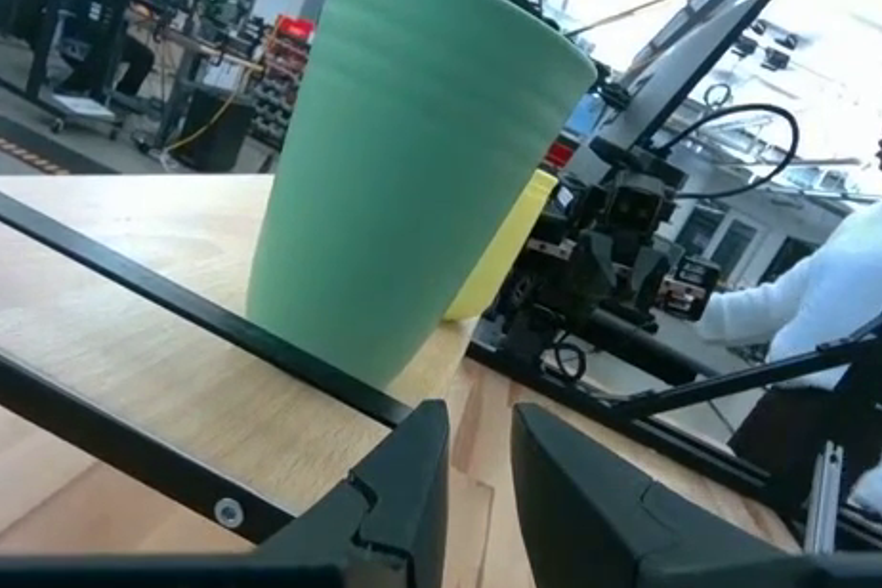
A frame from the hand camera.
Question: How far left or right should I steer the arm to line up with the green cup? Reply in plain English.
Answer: About 0.7 in to the left, I think.

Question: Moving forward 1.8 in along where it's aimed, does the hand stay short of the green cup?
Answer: Yes.

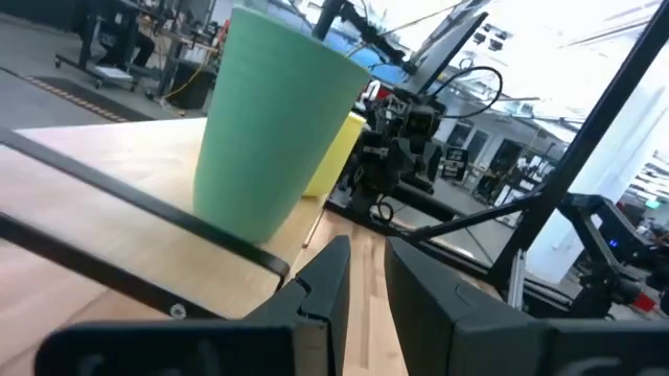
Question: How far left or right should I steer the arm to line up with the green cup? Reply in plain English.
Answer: About 1.7 in to the left, I think.

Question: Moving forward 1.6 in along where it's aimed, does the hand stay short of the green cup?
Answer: Yes.

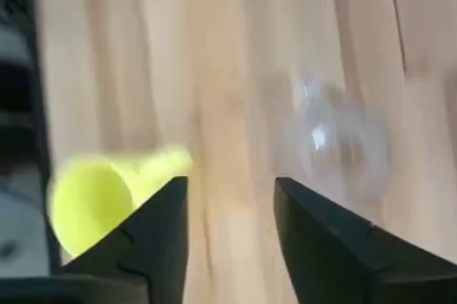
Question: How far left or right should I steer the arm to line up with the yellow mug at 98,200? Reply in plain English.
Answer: About 4.3 in to the left, I think.

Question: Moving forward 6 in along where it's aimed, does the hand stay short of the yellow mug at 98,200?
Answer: Yes.

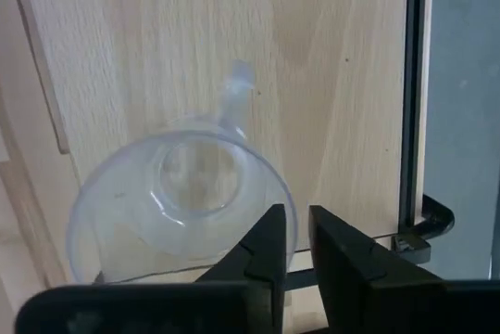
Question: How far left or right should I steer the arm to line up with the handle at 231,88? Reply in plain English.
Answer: About 1.4 in to the left, I think.

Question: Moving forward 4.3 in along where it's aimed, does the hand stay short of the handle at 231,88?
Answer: No.

